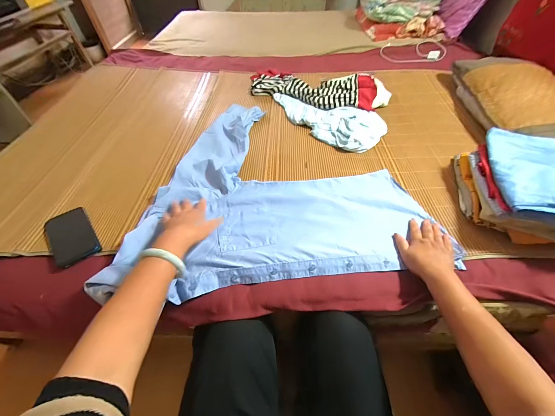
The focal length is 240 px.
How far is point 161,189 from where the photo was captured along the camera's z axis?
58.4 cm

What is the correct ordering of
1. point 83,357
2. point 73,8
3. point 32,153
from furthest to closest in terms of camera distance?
point 73,8, point 32,153, point 83,357

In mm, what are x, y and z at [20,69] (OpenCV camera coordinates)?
(-1647, -891, 1538)

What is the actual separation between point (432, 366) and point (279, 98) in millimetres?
1052

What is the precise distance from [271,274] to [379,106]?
0.81m

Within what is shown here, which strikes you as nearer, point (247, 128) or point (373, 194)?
point (373, 194)

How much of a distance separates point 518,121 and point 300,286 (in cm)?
84.7

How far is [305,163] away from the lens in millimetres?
725

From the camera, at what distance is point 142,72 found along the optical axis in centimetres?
104.5

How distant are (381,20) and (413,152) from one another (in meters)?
1.12

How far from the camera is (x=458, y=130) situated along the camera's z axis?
83.5 centimetres

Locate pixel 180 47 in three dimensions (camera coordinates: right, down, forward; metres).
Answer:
(-0.551, -0.916, 1.363)

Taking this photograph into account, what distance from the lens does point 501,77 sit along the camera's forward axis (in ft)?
2.87

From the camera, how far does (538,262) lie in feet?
1.68

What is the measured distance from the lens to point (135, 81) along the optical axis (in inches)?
39.41

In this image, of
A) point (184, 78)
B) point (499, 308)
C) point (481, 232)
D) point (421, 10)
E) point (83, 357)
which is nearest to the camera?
point (83, 357)

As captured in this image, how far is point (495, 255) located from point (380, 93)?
2.328 ft

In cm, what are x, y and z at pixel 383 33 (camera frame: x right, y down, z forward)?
(62.9, -103.8, 142.4)

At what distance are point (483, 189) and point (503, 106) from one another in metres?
0.44

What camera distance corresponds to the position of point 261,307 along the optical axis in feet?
1.55

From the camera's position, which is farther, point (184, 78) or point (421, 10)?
point (421, 10)

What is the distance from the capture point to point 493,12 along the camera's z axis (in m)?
1.29

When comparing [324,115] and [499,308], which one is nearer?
[499,308]
